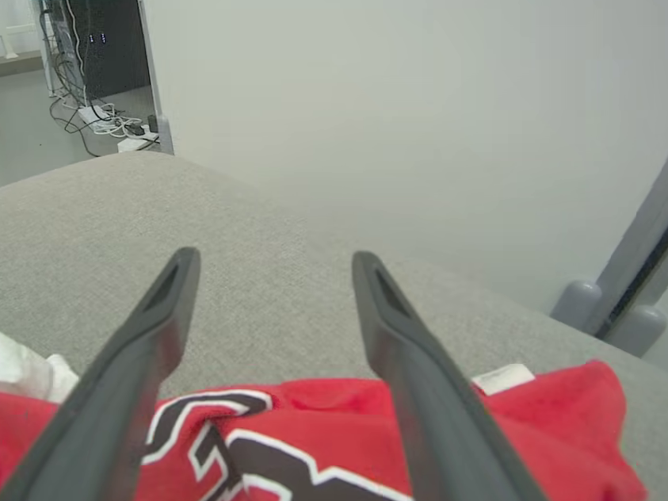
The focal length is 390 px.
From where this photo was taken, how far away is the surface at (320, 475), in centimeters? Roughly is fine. Approximately 12 cm.
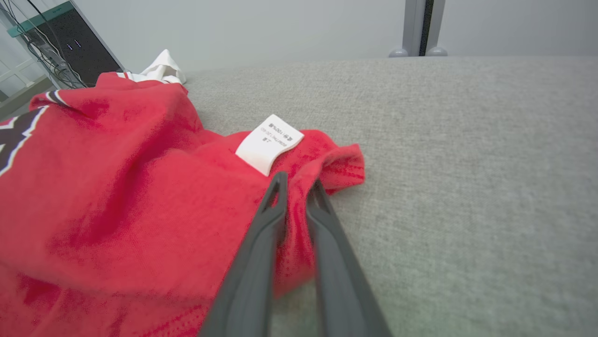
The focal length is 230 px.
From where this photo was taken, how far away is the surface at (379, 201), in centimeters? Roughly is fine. Approximately 11 cm.
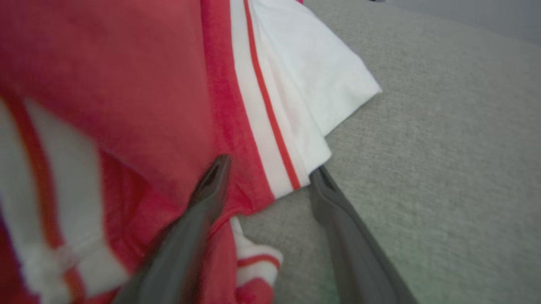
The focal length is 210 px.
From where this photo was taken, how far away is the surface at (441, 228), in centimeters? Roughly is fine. Approximately 8 cm.
